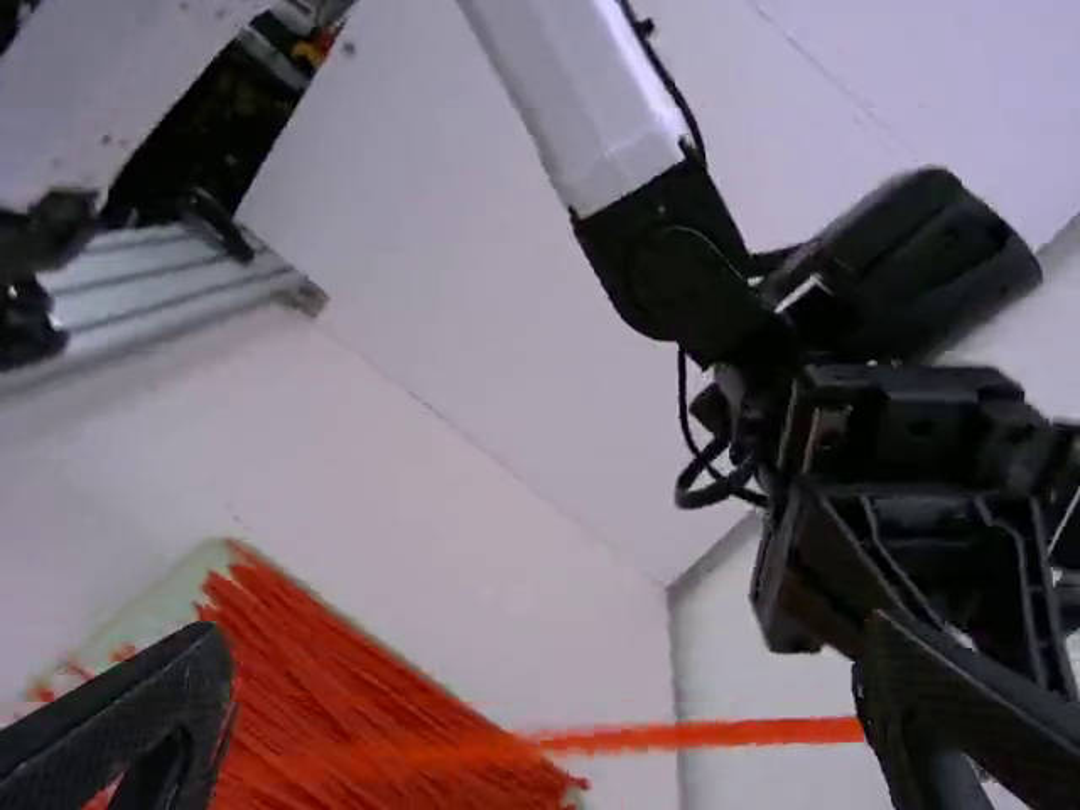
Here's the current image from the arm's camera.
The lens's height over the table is 39.5 cm.
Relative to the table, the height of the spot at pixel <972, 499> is 38.9 cm.
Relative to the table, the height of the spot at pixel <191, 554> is 0.0 cm.
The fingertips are 33.8 cm off the table.
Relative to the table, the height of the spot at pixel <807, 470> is 36.3 cm.
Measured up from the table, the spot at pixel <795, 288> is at 40.2 cm.
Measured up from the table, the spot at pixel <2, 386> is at 1.9 cm.
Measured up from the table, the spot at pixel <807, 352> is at 38.7 cm.
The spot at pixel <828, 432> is 37.6 cm above the table.
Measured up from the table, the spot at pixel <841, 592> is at 34.7 cm.
